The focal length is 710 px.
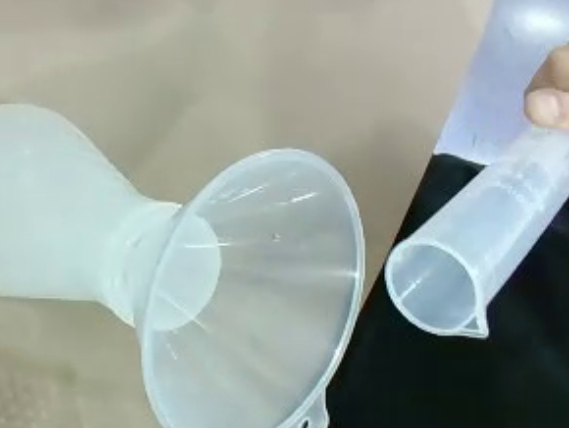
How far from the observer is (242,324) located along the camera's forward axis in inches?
10.16

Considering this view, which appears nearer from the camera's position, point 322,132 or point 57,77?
point 57,77

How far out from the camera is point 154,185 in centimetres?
43.6

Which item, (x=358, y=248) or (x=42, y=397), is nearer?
(x=358, y=248)

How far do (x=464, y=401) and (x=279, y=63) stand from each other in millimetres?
289

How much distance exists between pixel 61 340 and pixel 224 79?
0.646 feet

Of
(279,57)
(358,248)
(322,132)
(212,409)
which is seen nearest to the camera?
(212,409)

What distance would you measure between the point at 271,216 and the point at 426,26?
15.93 inches

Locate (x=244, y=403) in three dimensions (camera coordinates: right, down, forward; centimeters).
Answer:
(-1.3, 6.4, 23.4)

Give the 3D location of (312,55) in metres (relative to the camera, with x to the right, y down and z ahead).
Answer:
(0.023, -0.114, 0.508)

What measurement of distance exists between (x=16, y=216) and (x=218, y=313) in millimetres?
103

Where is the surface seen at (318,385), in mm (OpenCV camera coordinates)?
(13, 59, 243)

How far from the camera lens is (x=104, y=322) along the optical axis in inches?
16.94

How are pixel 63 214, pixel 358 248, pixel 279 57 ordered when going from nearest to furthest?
pixel 358 248 → pixel 63 214 → pixel 279 57

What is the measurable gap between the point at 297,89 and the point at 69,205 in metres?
0.264

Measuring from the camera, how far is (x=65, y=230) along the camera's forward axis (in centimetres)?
26.1

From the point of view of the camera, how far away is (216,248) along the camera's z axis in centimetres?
25.9

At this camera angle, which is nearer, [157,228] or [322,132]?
[157,228]

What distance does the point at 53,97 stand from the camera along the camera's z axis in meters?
0.381

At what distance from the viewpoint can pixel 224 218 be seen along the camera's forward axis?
0.813ft

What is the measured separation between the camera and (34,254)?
0.278 metres

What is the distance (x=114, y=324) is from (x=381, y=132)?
0.270 metres

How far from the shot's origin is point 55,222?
0.879 feet
